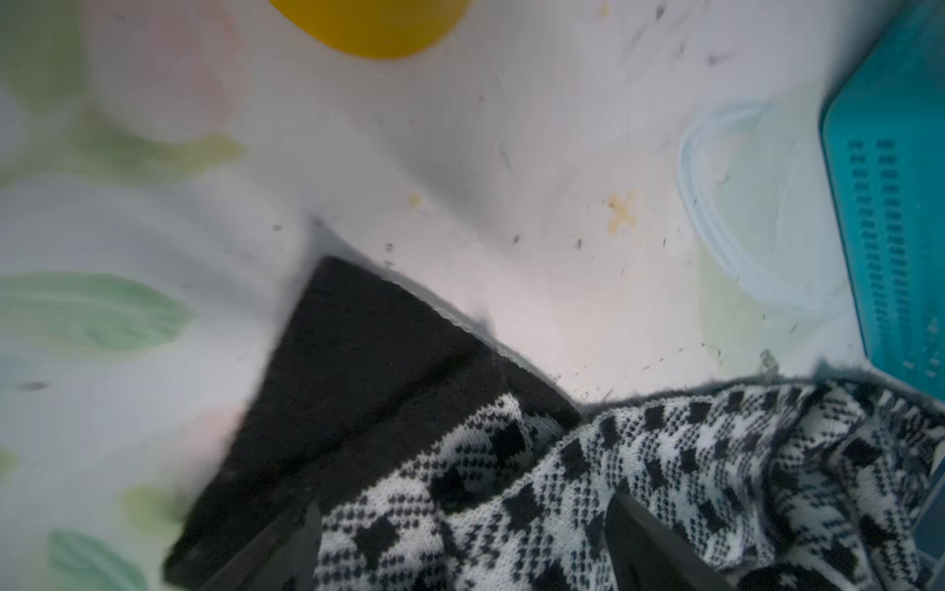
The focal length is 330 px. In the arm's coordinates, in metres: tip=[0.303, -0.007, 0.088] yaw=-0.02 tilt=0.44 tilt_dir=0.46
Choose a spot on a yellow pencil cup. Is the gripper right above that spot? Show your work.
Yellow pencil cup: at (368, 25)
Going straight down, the gripper lands at: (404, 387)
Error right in the picture ≈ -0.007 m
Error up in the picture ≈ 0.138 m
Picture right, in the arm's axes = (cos(yaw), sin(yaw)) = (cos(-0.02), sin(-0.02)) = (1.000, -0.020)
Picture up, in the arm's axes = (-sin(yaw), cos(yaw)) = (0.020, 1.000)
Move = error right * picture right + error up * picture up = -0.007 * (1.000, -0.020) + 0.138 * (0.020, 1.000) = (-0.004, 0.138) m
Target = tip + move = (0.303, -0.007) + (-0.004, 0.138) = (0.299, 0.131) m
Length of the move = sqrt((-0.004)^2 + 0.138^2) = 0.138 m
Lined up (within 0.02 m)? 0.138 >= 0.02, so no
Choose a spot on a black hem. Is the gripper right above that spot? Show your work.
Black hem: at (358, 358)
Going straight down, the gripper lands at: (404, 387)
Error right in the picture ≈ -0.020 m
Error up in the picture ≈ 0.017 m
Picture right, in the arm's axes = (cos(yaw), sin(yaw)) = (cos(-0.02), sin(-0.02)) = (1.000, -0.020)
Picture up, in the arm's axes = (-sin(yaw), cos(yaw)) = (0.020, 1.000)
Move = error right * picture right + error up * picture up = -0.020 * (1.000, -0.020) + 0.017 * (0.020, 1.000) = (-0.020, 0.017) m
Target = tip + move = (0.303, -0.007) + (-0.020, 0.017) = (0.283, 0.010) m
Length of the move = sqrt((-0.020)^2 + 0.017^2) = 0.026 m
Lined up (within 0.02 m)? 0.026 >= 0.02, so no
